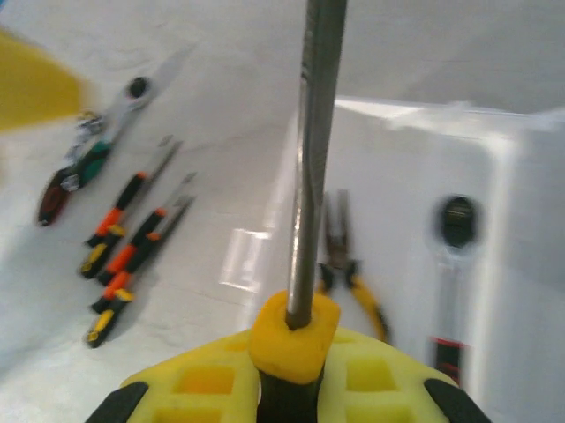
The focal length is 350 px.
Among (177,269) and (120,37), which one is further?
(120,37)

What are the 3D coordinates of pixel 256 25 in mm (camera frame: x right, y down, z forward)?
(-25, -212, 391)

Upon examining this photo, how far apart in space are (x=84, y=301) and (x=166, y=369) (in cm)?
34.8

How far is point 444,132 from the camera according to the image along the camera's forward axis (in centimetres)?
24.9

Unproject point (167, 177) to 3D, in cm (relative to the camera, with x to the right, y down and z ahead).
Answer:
(-11.9, -3.7, 37.0)

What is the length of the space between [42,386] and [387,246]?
364 mm

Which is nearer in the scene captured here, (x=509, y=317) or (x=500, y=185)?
(x=509, y=317)

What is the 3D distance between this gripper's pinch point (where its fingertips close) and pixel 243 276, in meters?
0.23

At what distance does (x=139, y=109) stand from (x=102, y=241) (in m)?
0.16

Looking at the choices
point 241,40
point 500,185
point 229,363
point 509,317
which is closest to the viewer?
point 229,363

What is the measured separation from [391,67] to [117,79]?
32.4 centimetres

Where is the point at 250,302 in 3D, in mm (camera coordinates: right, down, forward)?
(-25, 81, 311)

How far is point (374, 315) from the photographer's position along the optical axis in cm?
27.1

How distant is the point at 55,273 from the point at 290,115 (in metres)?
0.31

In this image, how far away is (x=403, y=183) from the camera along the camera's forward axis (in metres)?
0.30

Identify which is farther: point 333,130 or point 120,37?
point 120,37

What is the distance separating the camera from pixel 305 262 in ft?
0.22

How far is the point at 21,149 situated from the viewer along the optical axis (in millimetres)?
442

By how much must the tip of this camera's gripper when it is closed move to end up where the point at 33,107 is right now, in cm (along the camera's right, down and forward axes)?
(-11.8, -8.5, 7.0)

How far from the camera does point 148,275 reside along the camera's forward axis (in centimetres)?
34.5

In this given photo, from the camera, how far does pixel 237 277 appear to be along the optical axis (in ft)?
1.05

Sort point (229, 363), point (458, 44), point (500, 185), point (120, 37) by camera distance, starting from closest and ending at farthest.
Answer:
point (229, 363), point (500, 185), point (458, 44), point (120, 37)

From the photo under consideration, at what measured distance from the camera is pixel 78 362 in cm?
34.1

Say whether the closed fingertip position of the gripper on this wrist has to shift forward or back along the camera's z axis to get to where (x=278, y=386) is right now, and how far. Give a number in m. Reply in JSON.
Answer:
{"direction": "back", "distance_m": 0.031}

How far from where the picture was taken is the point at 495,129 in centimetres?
22.3

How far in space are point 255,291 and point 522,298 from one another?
21.0 cm

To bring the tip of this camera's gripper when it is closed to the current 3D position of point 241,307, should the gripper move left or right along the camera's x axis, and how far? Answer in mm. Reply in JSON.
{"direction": "left", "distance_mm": 35}
